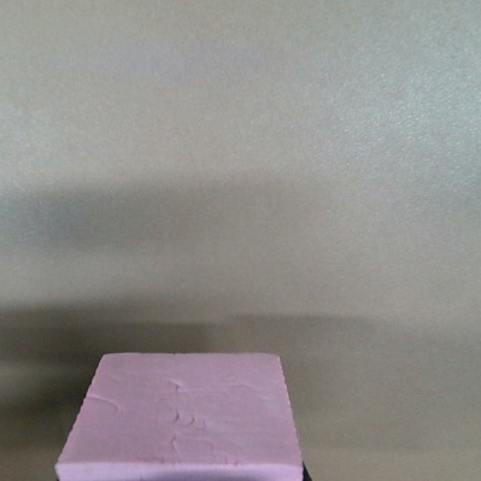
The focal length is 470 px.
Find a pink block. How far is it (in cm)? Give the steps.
Position in the image: (179, 467)
Edges: (58, 462), (301, 462)
Size in pixels = 301 - 58 = 243 px
Actual size ≈ 6.1 cm
Distance = focal length × actual size / size in pixels = 470 × 6.1 / 243 = 11.8 cm
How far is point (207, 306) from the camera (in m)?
0.226
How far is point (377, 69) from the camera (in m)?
0.191
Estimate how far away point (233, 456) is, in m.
0.117
